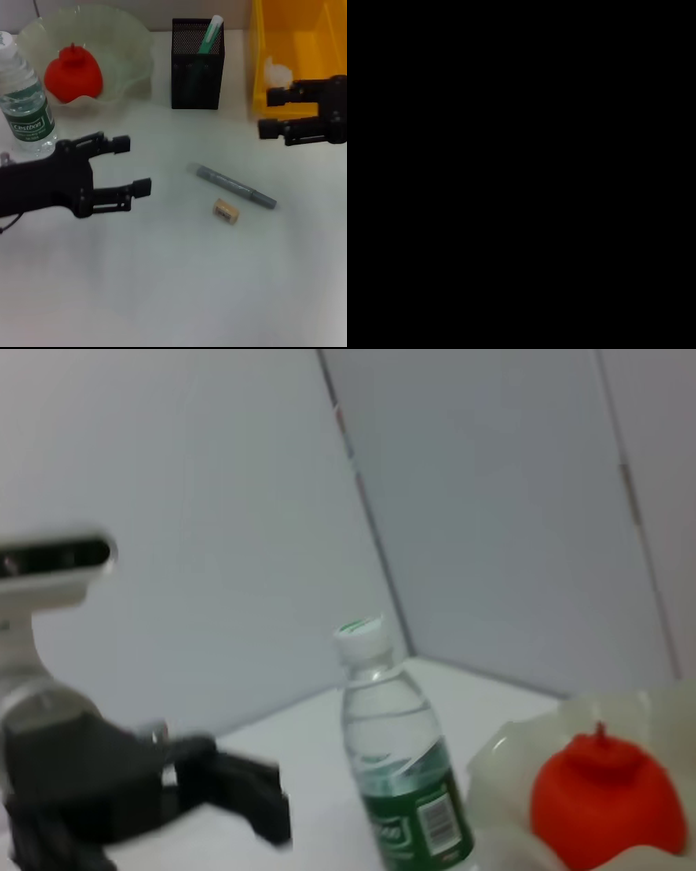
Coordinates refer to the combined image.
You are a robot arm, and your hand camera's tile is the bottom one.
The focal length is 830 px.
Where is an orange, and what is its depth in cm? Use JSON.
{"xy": [608, 795], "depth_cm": 46.6}
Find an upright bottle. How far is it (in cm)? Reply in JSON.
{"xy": [399, 772], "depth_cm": 47.4}
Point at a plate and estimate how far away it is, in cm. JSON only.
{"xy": [513, 760], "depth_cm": 55.2}
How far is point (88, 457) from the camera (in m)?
0.826
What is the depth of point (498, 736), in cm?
56.1
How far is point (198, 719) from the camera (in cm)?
89.3
